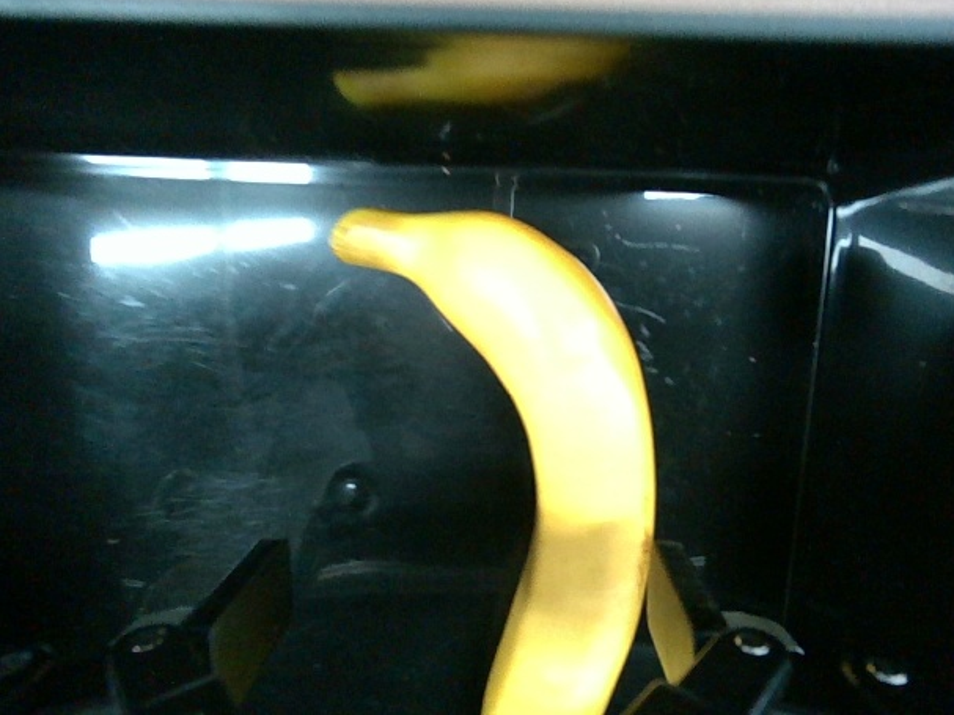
- In end-effector terms, how much left/right and up/down until the tool tip points at the banana at (532, 310)? I need it in centimetres. Use a full sentence.
- In the wrist camera view, aligning the jaws with the banana at (532, 310) takes a move of 1.7 centimetres right and 7.1 centimetres up.
